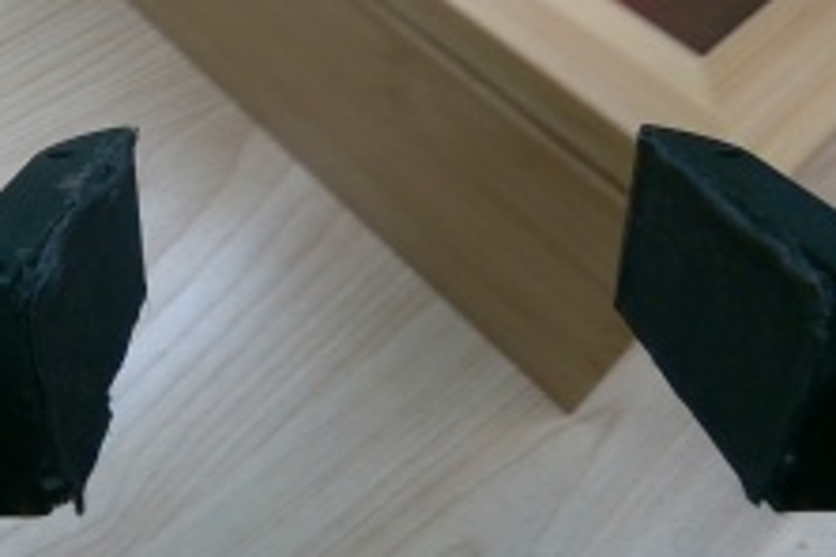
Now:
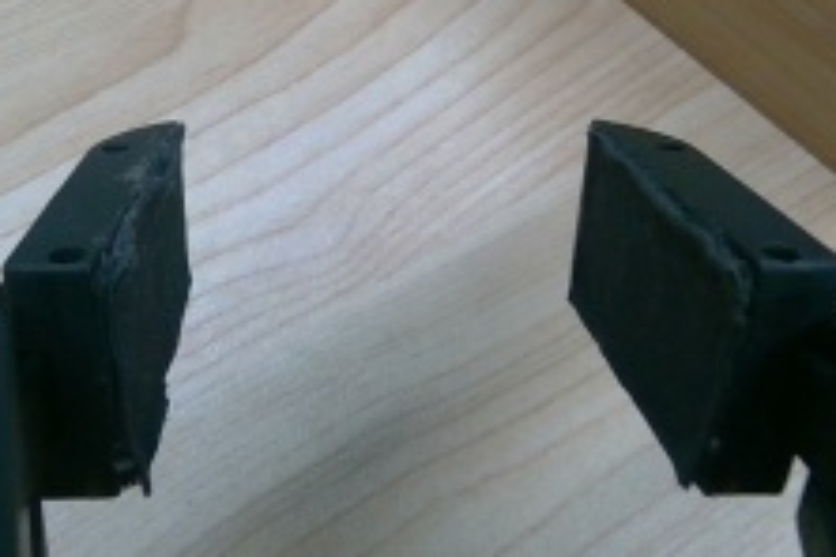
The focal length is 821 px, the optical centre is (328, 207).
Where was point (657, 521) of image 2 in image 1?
out of view
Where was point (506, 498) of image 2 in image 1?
out of view
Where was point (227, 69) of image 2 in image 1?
hidden
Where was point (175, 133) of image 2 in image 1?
on the gripper
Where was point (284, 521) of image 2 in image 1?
out of view
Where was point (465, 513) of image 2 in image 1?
out of view
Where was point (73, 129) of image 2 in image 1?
out of view
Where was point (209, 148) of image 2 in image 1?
out of view
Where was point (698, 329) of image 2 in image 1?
on the gripper
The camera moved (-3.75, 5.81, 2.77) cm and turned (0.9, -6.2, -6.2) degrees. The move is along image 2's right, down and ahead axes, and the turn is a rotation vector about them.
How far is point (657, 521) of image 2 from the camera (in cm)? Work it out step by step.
Same point in image 1: out of view, so can't triangulate
Estimated depth: about 12.8 cm
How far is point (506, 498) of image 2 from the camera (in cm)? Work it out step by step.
Same point in image 1: out of view, so can't triangulate
Estimated depth: about 13.0 cm
